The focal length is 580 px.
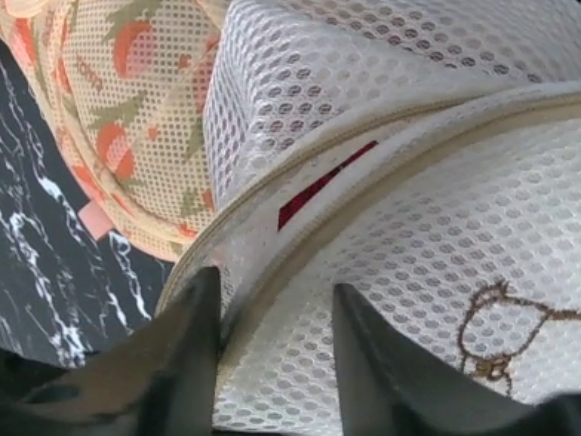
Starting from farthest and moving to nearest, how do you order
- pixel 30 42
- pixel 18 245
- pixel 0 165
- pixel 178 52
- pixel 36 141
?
pixel 18 245, pixel 0 165, pixel 36 141, pixel 30 42, pixel 178 52

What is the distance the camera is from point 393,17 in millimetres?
159

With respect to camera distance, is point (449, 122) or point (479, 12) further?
point (479, 12)

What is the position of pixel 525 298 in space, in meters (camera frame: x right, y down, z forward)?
(0.058, 0.020, 0.144)

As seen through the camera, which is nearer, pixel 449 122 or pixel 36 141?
pixel 449 122

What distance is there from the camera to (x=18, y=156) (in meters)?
0.456

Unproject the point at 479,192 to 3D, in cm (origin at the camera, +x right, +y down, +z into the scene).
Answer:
(4.2, -0.6, 13.0)

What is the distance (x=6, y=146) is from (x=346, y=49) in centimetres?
39.4

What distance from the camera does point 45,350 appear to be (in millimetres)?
570

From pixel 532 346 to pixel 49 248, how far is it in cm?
42.6

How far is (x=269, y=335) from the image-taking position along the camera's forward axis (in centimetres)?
14.0

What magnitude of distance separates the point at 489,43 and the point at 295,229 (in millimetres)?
77

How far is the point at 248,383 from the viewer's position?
0.480 feet

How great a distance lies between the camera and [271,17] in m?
0.163

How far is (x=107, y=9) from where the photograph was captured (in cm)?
26.5

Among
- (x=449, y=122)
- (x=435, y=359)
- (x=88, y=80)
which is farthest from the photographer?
(x=88, y=80)

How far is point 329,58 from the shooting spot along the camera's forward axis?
150mm

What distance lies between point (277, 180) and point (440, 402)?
0.261 feet

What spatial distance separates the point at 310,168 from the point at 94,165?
0.640 ft

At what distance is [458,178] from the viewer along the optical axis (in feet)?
0.419

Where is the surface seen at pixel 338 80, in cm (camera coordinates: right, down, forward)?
(1.2, -3.5, 14.8)
